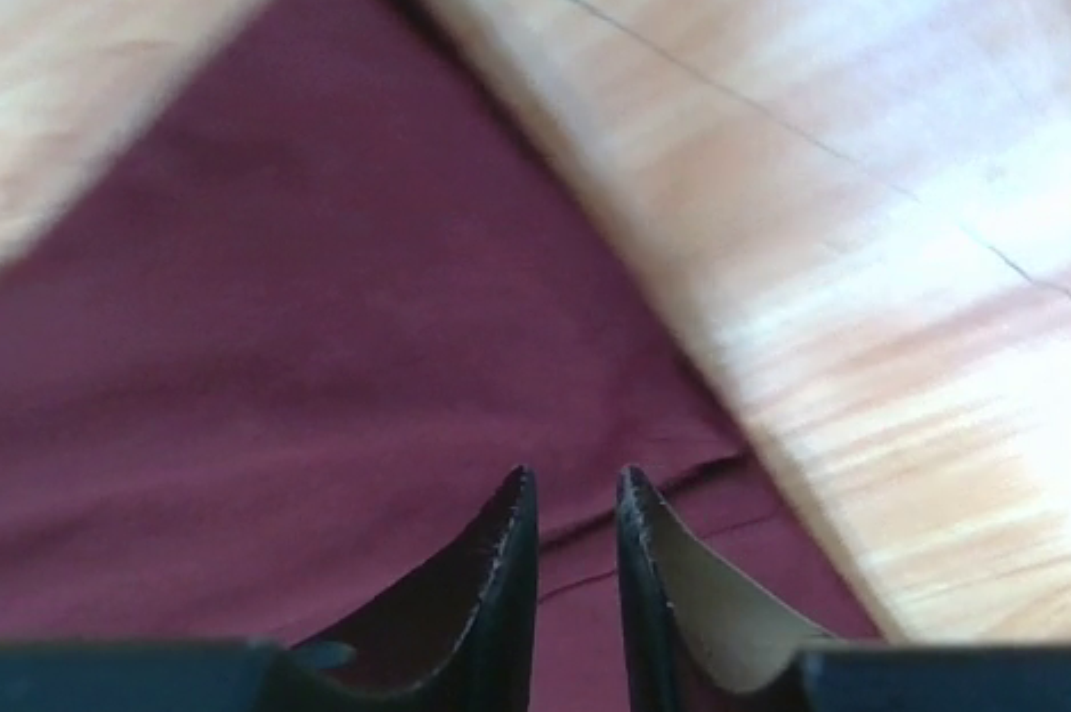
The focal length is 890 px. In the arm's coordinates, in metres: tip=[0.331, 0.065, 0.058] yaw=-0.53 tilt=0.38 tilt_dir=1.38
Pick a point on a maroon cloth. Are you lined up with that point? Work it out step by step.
Maroon cloth: pixel (327, 306)
Spot straight below the gripper: (603, 381)
Offset right in the image ≈ -0.056 m
Offset up in the image ≈ 0.015 m
Image right, in the arm's axes = (cos(yaw), sin(yaw)) = (cos(-0.53), sin(-0.53)) = (0.863, -0.506)
Image up, in the arm's axes = (-sin(yaw), cos(yaw)) = (0.506, 0.863)
Move = offset right · image right + offset up · image up = -0.056 · (0.863, -0.506) + 0.015 · (0.506, 0.863) = (-0.041, 0.041) m
Target = tip + move = (0.331, 0.065) + (-0.041, 0.041) = (0.290, 0.106) m
Length of the move = √((-0.041)² + 0.041²) = 0.058 m
Lined up (within 0.02 m)? 0.058 ≥ 0.02, so no
